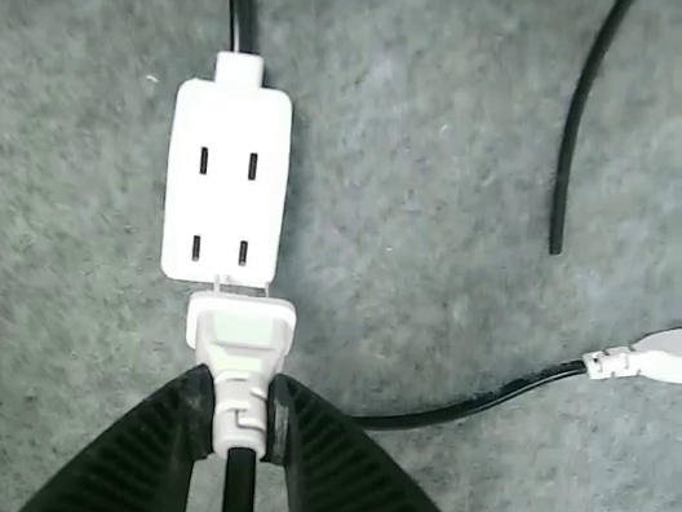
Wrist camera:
Width-wise, the white outlet block comes in at 2.9 centimeters.
The longest side of the white outlet block is approximately 5.6 centimeters.
The direct distance between the white two-prong plug at pixel (239, 339) and the white outlet block at pixel (226, 180) works out to 3.9 centimeters.
From where the picture was taken, the white outlet block is about 14.2 centimeters away.
